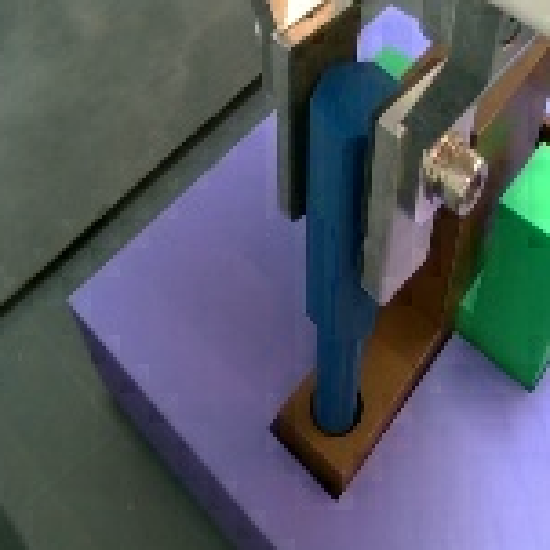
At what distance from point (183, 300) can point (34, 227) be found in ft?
0.420

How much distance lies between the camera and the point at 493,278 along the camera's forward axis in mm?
201

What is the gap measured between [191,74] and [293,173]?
0.249m

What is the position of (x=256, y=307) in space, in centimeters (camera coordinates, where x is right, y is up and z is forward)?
(-0.7, -1.1, 24.0)

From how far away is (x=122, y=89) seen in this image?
35.5 cm

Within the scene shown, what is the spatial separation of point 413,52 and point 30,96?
21.3cm

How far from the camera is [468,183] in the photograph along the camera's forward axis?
0.110m

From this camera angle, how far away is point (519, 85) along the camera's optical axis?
0.175m

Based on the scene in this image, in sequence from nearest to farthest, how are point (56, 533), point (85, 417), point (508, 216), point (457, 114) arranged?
point (457, 114) < point (508, 216) < point (56, 533) < point (85, 417)

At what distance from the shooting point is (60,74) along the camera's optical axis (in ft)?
1.109

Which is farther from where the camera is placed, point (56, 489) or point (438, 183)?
point (56, 489)

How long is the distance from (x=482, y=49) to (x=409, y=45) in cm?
24.5

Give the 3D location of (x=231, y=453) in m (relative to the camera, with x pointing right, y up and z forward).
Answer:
(-0.016, -0.049, 0.207)

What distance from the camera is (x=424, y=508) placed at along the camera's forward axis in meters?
0.191

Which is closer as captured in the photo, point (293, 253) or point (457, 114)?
point (457, 114)

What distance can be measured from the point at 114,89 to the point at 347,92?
0.251 metres

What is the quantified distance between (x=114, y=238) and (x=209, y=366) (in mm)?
143

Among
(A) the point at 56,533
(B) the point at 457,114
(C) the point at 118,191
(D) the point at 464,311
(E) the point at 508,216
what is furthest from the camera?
(C) the point at 118,191

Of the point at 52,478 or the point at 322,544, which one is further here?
the point at 52,478

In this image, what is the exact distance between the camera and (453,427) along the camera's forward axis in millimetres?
205

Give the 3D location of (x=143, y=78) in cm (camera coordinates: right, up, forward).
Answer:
(-7.9, 8.9, 36.2)

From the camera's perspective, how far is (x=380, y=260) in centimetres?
13.3

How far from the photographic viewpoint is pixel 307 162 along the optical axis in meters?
0.148
